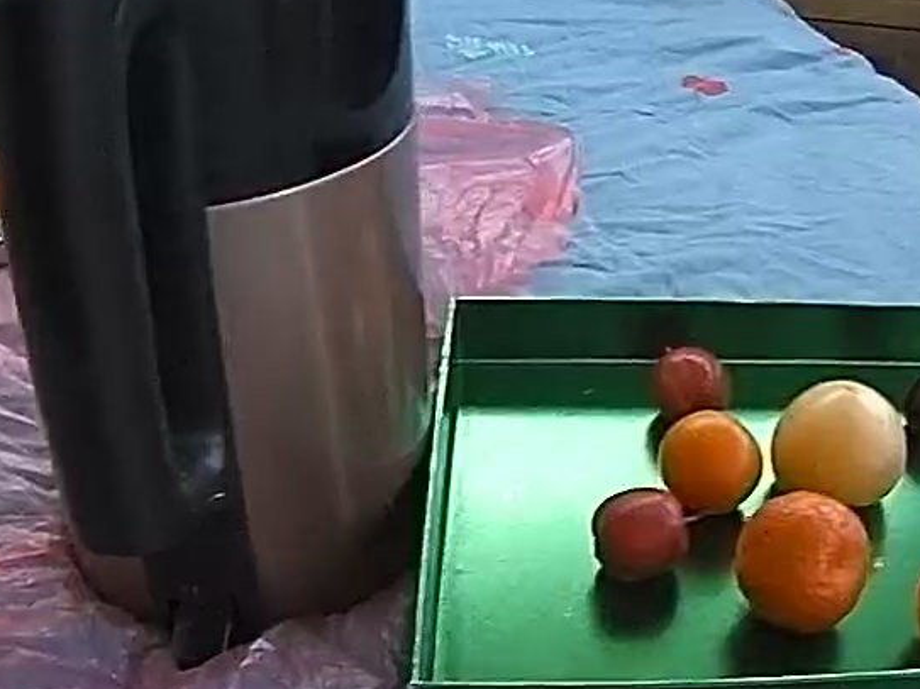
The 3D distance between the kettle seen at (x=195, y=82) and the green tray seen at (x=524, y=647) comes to 20.1 centimeters.
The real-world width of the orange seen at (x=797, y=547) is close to 4.4 centimeters.
